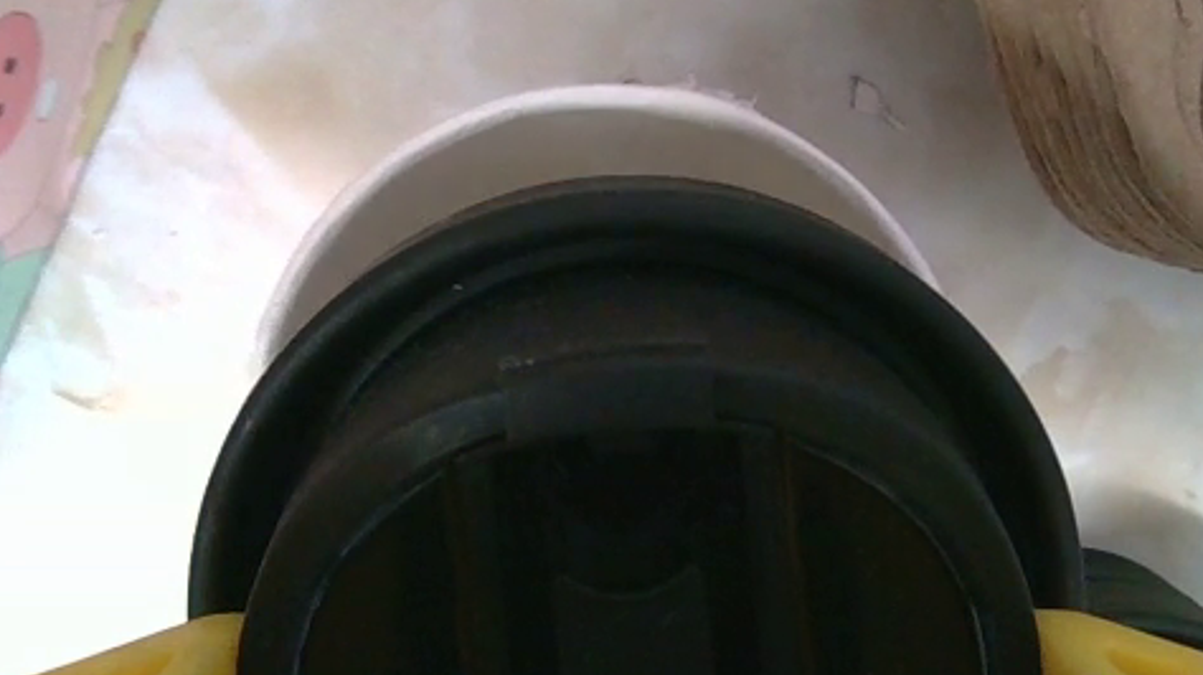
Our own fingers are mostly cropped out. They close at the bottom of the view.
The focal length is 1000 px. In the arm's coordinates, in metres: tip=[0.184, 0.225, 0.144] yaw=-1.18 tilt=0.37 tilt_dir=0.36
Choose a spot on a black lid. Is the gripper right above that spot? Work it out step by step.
Black lid: at (661, 559)
Spot straight below the gripper: (641, 669)
Gap right in the picture ≈ 0.002 m
Gap up in the picture ≈ 0.014 m
Picture right, in the arm's axes = (cos(yaw), sin(yaw)) = (cos(-1.18), sin(-1.18)) = (0.381, -0.925)
Picture up, in the arm's axes = (-sin(yaw), cos(yaw)) = (0.925, 0.381)
Move = gap right × picture right + gap up × picture up = 0.002 × (0.381, -0.925) + 0.014 × (0.925, 0.381) = (0.014, 0.003) m
Target = tip + move = (0.184, 0.225) + (0.014, 0.003) = (0.198, 0.228) m
Distance to move = √(0.014² + 0.003²) = 0.014 m
Lined up (within 0.02 m)? 0.014 < 0.02, so yes
